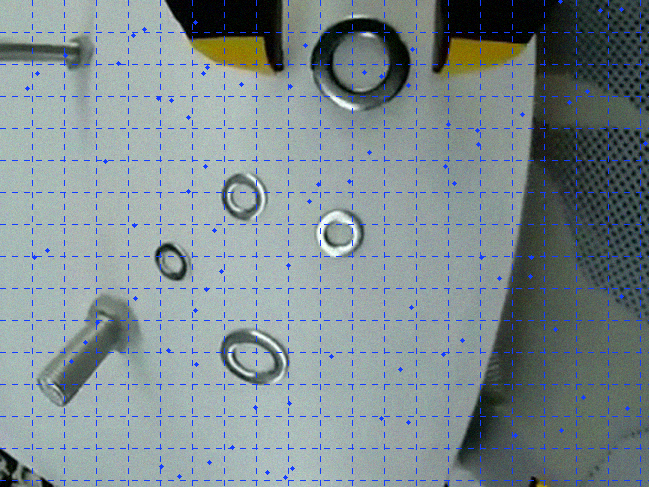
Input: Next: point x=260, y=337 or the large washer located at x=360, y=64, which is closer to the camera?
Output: the large washer located at x=360, y=64
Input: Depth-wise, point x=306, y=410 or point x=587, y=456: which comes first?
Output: point x=587, y=456
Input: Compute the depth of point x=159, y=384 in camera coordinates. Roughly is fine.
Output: 19 centimeters
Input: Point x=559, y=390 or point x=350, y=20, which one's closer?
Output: point x=350, y=20
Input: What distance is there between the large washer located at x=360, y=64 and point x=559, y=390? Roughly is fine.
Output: 18 centimeters
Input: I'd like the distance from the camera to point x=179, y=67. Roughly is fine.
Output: 12 centimeters
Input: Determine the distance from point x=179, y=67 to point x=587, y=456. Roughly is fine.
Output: 26 centimeters
